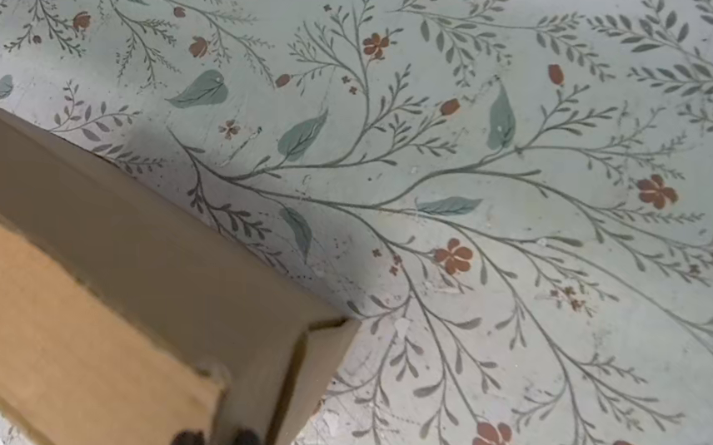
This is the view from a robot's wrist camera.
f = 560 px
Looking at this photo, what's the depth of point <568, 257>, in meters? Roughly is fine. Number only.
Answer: 0.29
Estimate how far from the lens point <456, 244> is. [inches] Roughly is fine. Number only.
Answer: 11
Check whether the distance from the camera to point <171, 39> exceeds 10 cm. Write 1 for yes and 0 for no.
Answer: 1
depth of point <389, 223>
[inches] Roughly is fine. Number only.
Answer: 11
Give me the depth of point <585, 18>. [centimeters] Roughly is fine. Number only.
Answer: 30
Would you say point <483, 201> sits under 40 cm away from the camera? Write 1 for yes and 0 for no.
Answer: 1
